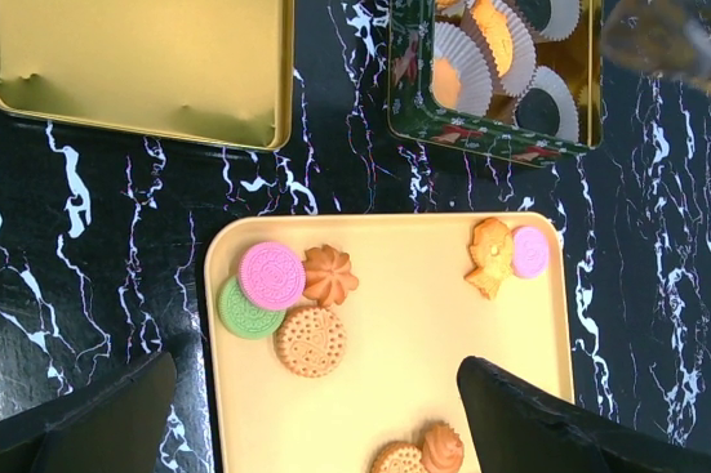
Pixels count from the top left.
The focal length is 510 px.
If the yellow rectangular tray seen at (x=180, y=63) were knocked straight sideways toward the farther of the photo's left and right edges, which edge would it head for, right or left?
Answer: Right
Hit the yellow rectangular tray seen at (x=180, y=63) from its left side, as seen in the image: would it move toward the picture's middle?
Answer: Yes
